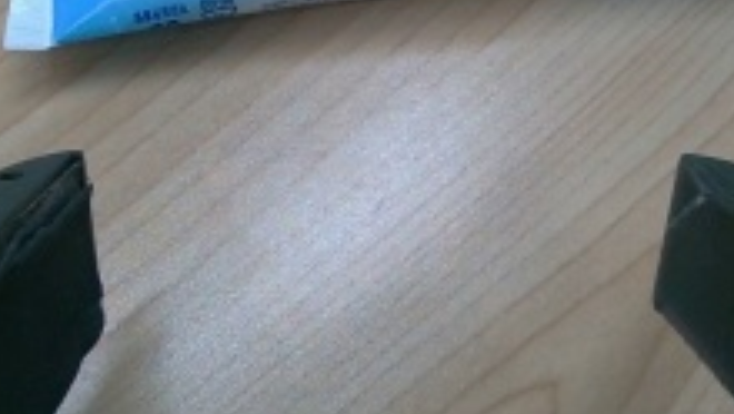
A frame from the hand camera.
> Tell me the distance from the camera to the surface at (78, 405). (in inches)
The picture puts the surface at (78, 405) at a depth of 4.4 inches.
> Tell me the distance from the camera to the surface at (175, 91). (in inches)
The picture puts the surface at (175, 91) at a depth of 5.5 inches.
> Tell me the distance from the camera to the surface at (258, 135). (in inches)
The picture puts the surface at (258, 135) at a depth of 5.4 inches.
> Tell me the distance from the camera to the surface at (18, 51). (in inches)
The picture puts the surface at (18, 51) at a depth of 5.5 inches.
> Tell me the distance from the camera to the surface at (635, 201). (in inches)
The picture puts the surface at (635, 201) at a depth of 5.5 inches.
